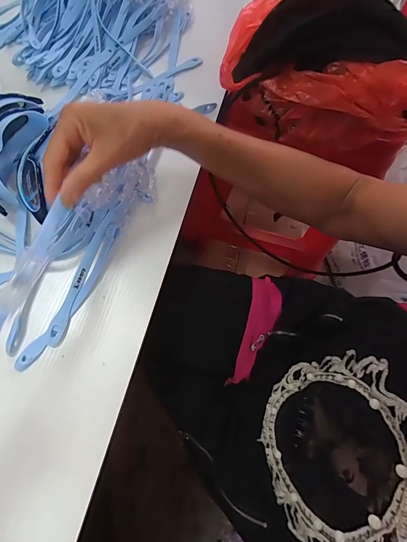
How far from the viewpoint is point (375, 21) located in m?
0.353

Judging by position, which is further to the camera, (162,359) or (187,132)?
(162,359)

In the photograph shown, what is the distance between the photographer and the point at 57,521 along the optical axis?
32.5cm

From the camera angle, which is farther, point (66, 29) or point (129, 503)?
point (129, 503)

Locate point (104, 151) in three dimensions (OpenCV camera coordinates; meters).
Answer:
(-0.092, -0.112, 0.271)

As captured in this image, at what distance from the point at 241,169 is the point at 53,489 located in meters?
0.367

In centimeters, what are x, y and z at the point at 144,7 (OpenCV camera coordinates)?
(-9.7, -43.1, 45.1)

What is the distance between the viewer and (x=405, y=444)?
0.273 metres

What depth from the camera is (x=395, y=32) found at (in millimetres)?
366

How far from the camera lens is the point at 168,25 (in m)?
0.477

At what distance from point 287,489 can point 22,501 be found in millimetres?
264

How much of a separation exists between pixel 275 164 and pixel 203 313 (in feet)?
0.896

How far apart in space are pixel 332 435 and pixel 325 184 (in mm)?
257

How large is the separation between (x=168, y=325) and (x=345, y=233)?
29.1 centimetres

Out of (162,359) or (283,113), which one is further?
(162,359)

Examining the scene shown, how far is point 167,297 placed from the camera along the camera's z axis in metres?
0.528

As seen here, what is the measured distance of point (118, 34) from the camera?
17.35 inches

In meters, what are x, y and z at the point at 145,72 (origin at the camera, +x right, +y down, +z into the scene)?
(-0.093, -0.315, 0.453)

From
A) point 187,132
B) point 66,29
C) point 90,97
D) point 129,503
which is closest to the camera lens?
point 187,132

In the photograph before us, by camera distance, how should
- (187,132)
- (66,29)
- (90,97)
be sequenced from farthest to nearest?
(66,29) > (90,97) > (187,132)

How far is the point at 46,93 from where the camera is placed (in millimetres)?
437

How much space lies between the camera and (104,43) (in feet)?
1.442
